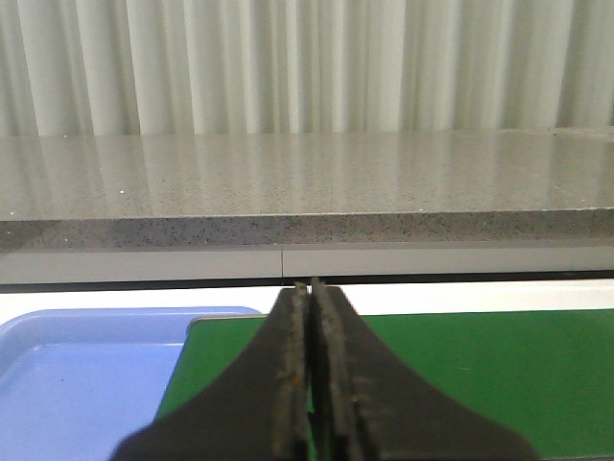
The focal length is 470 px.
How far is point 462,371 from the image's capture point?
1.061ft

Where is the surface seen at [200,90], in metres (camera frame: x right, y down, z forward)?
(-0.244, -0.270, 1.079)

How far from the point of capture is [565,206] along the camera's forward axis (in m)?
0.574

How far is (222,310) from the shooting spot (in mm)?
481

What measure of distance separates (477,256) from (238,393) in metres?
0.576

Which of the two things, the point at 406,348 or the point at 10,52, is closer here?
the point at 406,348

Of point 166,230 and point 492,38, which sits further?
point 492,38

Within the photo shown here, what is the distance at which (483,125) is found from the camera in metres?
1.103

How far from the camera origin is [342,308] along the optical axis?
101mm

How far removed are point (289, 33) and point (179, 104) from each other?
0.303 metres

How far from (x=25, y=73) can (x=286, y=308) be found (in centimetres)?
122.2

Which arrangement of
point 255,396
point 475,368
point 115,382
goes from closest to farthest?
point 255,396, point 475,368, point 115,382

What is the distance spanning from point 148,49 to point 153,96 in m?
0.102

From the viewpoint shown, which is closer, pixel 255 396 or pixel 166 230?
pixel 255 396

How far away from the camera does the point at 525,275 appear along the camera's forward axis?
60.6cm

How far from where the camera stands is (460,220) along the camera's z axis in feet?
1.867

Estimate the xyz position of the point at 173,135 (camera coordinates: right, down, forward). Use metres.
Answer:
(-0.323, -0.176, 1.132)

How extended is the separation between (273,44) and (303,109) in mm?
153

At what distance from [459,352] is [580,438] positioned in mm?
92

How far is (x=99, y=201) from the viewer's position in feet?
2.084

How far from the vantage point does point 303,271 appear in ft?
1.977

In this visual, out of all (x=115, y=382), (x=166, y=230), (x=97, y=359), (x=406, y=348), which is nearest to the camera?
(x=406, y=348)

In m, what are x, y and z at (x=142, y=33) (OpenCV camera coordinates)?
(-0.362, -0.385, 1.038)
